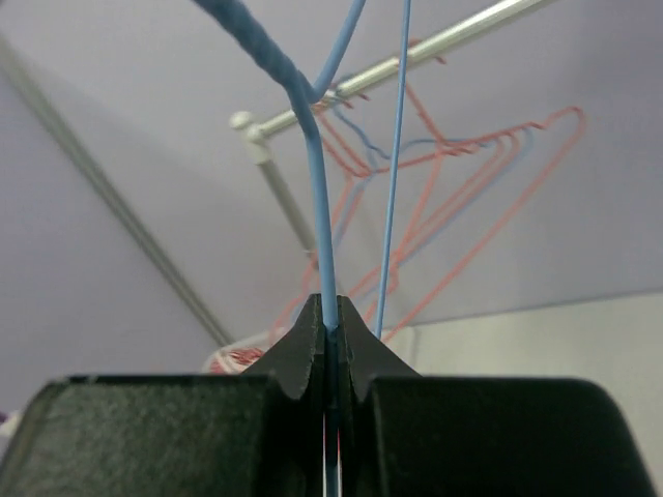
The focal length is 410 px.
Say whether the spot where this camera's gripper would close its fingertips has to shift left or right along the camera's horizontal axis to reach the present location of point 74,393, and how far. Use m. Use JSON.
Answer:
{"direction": "left", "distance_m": 0.020}

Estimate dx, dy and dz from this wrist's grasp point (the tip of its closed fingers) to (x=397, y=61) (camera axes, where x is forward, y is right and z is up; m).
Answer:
(0.240, 0.061, 0.204)

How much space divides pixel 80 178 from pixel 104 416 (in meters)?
1.053

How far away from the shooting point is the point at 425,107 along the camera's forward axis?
61.0 centimetres

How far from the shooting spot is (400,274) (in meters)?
0.817

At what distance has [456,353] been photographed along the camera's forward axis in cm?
75.5

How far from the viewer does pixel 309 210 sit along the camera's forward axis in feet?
2.610

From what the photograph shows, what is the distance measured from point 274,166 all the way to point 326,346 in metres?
0.440

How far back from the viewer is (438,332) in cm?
82.3

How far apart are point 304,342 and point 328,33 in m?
0.594

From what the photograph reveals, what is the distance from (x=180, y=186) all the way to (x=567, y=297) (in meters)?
0.798

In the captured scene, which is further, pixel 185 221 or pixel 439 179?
pixel 185 221

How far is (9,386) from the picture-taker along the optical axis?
2.371 feet

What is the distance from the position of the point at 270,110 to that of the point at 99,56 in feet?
1.158

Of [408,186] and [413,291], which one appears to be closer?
[408,186]

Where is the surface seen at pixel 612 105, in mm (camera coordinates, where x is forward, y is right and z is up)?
(531, 367, 196)

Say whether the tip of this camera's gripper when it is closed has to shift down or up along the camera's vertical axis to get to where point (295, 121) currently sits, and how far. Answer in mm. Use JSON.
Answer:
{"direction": "up", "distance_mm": 173}

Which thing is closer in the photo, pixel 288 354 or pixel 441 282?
pixel 288 354

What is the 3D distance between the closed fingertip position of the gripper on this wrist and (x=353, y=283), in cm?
72.5

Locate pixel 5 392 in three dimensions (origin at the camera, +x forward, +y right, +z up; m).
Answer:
(0.717, -0.589, -0.250)

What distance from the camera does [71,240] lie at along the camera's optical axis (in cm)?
86.4

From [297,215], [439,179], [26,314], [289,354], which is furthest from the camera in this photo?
[26,314]

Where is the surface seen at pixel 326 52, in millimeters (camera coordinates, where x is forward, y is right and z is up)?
(603, -13, 300)

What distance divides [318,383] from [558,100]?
1.996 ft

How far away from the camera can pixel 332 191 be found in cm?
74.7

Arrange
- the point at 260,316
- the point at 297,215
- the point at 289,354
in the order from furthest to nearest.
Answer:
the point at 260,316
the point at 297,215
the point at 289,354

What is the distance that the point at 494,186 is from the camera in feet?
2.129
